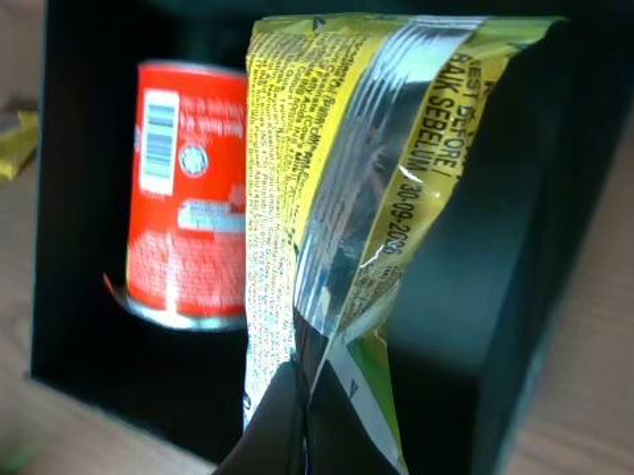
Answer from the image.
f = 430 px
Query: So how far is point (82, 186) from point (274, 239) (millimetres)? Format: JSON
Result: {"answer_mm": 151}
Query: Less than 200 mm between the lens and point (274, 239)? Format: JSON
Result: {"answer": true}
Query: Please determine how far apart point (526, 66) and point (370, 136) are. Answer in millimetres. Format: JSON
Result: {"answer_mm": 135}
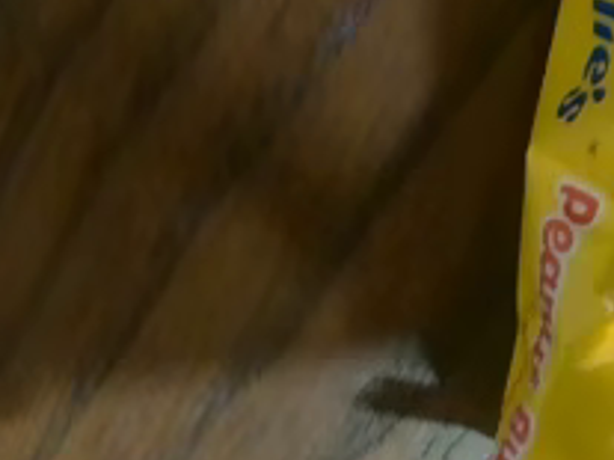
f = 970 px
Query: So how far is point (164, 449) from point (452, 72) (millimetres)? Format: JSON
Result: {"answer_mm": 61}
Query: Less than 200 mm between the lens and point (547, 363)? Format: JSON
Result: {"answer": true}
Query: Please determine how far apart point (449, 164) and point (13, 449) are. Answer in millimetres. Format: JSON
Result: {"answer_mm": 67}
